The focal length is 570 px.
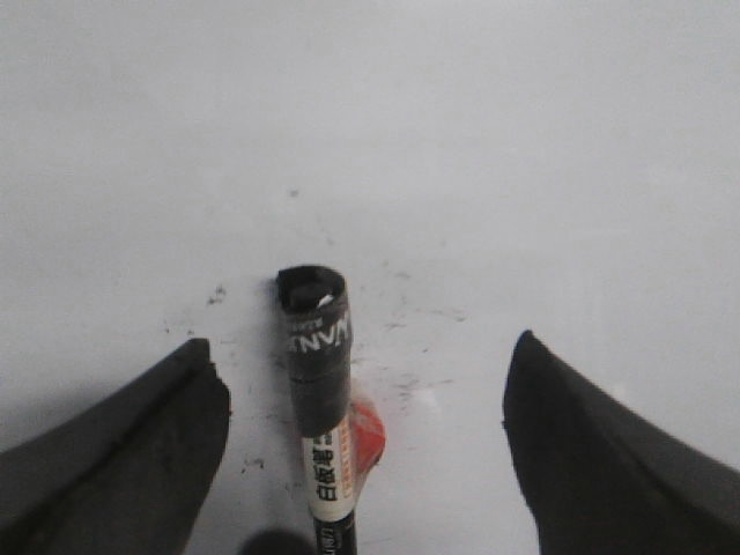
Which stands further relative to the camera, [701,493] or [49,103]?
[49,103]

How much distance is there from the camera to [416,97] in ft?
0.518

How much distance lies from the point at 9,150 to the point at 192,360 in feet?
0.328

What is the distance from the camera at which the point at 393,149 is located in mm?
164

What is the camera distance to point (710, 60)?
157 millimetres

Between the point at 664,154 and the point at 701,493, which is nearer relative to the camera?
the point at 701,493

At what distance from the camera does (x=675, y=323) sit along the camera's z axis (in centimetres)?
19.5

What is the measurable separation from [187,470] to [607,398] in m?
0.070

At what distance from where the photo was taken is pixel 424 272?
0.182m

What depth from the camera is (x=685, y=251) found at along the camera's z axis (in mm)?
184

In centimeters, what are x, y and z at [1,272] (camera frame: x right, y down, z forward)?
(-11.3, 0.6, 17.4)

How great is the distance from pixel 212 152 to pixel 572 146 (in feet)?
0.342

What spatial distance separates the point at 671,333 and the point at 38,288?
0.682 feet

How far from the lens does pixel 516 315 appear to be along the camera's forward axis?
0.625ft

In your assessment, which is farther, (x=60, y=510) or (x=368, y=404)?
(x=368, y=404)

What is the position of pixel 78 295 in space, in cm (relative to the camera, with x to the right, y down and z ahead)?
(-9.2, 1.4, 17.9)

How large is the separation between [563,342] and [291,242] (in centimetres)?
9.9

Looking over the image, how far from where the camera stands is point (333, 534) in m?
0.193

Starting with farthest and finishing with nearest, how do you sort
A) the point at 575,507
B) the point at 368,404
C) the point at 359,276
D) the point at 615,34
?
1. the point at 368,404
2. the point at 359,276
3. the point at 615,34
4. the point at 575,507

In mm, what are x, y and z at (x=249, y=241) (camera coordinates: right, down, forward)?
(-37, -3, 174)

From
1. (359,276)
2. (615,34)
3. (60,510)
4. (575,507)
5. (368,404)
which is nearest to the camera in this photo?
(60,510)

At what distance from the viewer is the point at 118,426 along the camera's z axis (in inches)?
3.14

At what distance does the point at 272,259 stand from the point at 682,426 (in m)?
0.165
